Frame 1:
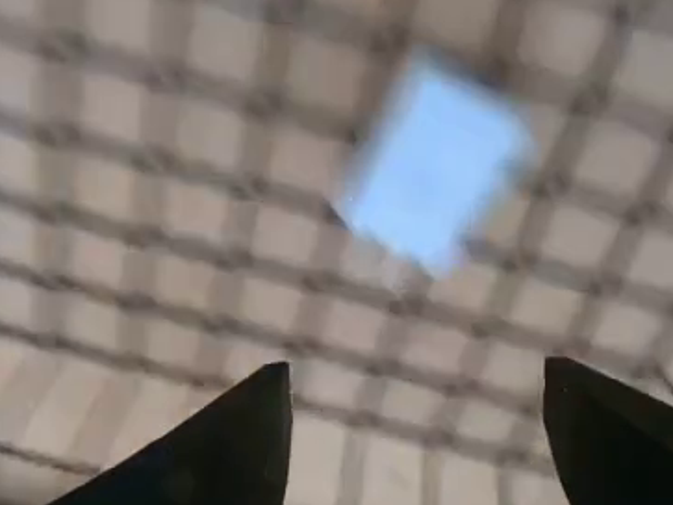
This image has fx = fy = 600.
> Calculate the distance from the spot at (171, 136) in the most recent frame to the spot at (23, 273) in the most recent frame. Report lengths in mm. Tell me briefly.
Looks like 68 mm.
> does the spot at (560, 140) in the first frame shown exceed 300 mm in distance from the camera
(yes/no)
No
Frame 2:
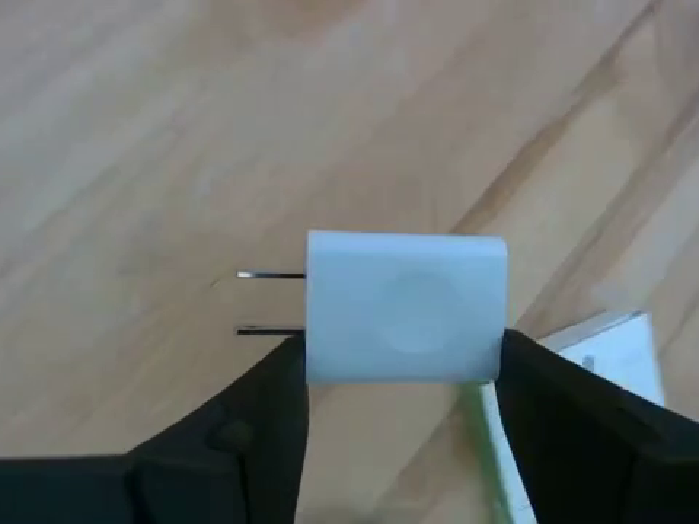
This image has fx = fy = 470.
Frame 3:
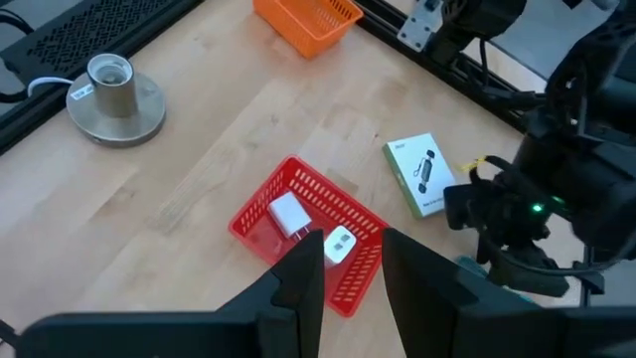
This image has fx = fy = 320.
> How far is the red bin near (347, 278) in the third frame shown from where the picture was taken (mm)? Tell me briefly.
About 371 mm.
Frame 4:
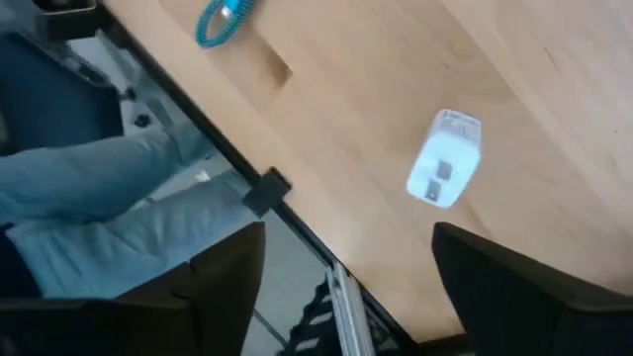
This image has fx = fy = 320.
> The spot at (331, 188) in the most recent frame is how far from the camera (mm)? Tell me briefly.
Depth: 258 mm.
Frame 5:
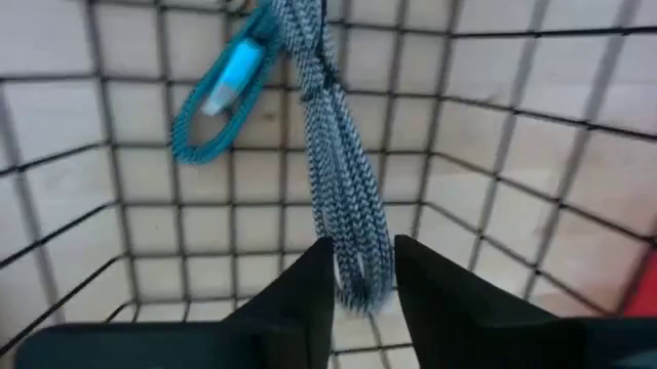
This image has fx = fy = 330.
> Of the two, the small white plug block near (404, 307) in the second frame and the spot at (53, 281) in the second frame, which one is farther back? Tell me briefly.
The farther one is the spot at (53, 281) in the second frame.
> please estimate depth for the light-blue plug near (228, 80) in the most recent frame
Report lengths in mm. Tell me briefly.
The camera is 127 mm from the light-blue plug near (228, 80) in the most recent frame.
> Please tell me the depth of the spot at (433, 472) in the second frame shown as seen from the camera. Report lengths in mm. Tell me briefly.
It's about 168 mm away.
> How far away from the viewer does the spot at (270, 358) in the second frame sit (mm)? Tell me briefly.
Roughly 93 mm.
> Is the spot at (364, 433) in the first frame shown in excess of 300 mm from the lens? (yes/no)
No
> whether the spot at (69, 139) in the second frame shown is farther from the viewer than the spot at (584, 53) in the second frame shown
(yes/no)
No
